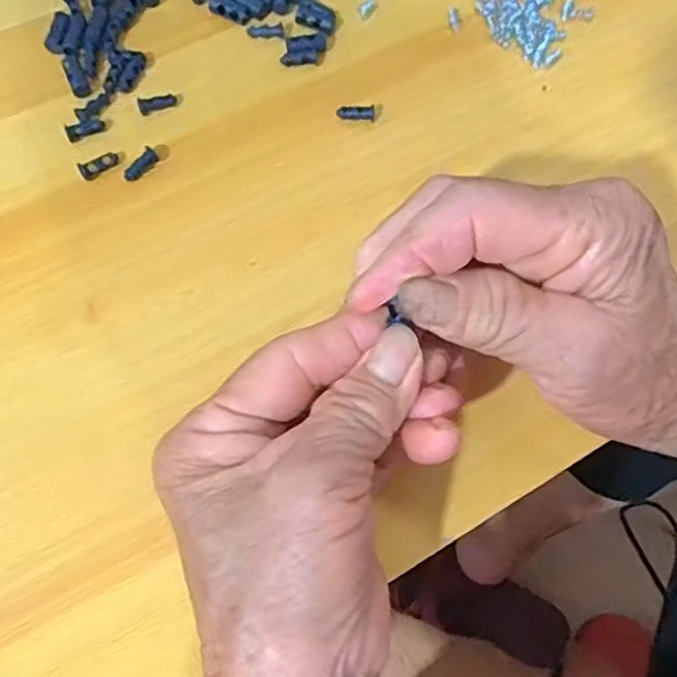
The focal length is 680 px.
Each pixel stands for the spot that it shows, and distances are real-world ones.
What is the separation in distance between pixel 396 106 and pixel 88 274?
0.152 meters

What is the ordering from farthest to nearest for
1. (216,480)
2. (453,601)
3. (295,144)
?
(453,601)
(295,144)
(216,480)

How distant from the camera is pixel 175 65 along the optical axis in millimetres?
312

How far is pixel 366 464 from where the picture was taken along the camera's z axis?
0.184 meters

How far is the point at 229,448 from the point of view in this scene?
0.188 metres

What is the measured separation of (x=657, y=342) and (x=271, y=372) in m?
0.111

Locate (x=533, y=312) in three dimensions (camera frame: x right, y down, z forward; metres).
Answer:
(0.057, -0.008, 0.198)

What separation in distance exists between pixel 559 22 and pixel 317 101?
0.413 ft

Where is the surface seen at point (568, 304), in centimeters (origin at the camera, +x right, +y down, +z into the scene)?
(6.6, -1.0, 19.6)

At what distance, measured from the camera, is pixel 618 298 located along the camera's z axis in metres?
0.192

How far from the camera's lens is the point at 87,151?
11.44 inches

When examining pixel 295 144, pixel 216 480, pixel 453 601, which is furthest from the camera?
pixel 453 601

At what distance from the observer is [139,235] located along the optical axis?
0.910 feet

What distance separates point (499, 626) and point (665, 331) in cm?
55.9

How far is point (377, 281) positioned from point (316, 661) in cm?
10.3

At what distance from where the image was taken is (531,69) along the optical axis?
12.64 inches

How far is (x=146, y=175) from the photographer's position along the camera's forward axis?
289 mm

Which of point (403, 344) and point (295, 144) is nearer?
point (403, 344)

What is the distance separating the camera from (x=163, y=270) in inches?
10.72

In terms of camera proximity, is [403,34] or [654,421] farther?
[403,34]

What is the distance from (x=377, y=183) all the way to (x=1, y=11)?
0.187 metres

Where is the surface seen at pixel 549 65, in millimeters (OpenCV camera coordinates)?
(98, -126, 322)

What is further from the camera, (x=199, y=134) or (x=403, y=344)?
(x=199, y=134)
